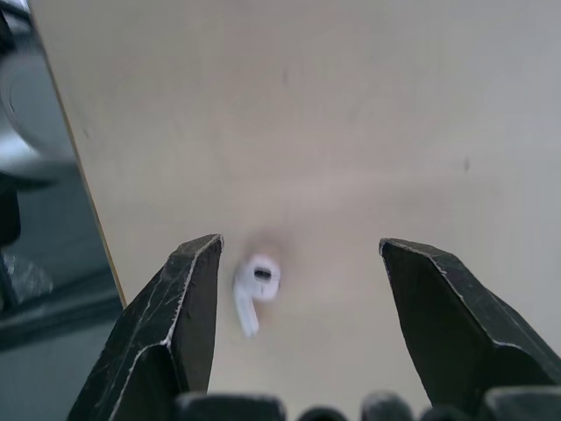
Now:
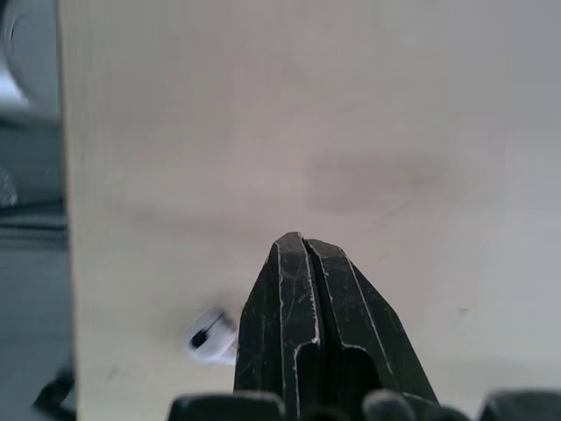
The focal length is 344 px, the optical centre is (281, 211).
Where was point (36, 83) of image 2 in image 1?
[39, 134]
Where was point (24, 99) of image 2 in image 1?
[33, 151]
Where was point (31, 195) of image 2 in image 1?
[64, 281]
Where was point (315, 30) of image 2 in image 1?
out of view
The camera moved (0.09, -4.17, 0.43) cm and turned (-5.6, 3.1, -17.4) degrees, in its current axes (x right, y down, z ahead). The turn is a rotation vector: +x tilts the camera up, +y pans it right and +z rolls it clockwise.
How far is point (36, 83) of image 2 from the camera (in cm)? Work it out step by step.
In image 1: (39, 134)
Lens distortion: small
With the camera's turn undone = (39, 134) rotated by (5.6, -3.1, 17.4) degrees = (43, 16)
Parallax in y = 16 − 83 = -67 px
Pixels from centre = 16 − 211 = -195 px
Depth = (focal length × move down − pixels from centre × move ahead) ÷ parallax = (344 × (-4.17) − (-195) × 0.43) ÷ (-67) = (-1434.48 − (-83.85)) ÷ (-67) = -1350.63 ÷ (-67) = 20.2 cm
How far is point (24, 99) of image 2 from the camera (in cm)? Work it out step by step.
In image 1: (33, 151)
Lens distortion: small
With the camera's turn undone = (33, 151) rotated by (5.6, -3.1, 17.4) degrees = (32, 32)
Parallax in y = 32 − 99 = -67 px
Pixels from centre = 32 − 211 = -179 px
Depth = (focal length × move down − pixels from centre × move ahead) ÷ parallax = (344 × (-4.17) − (-179) × 0.43) ÷ (-67) = (-1434.48 − (-76.97)) ÷ (-67) = -1357.51 ÷ (-67) = 20.3 cm
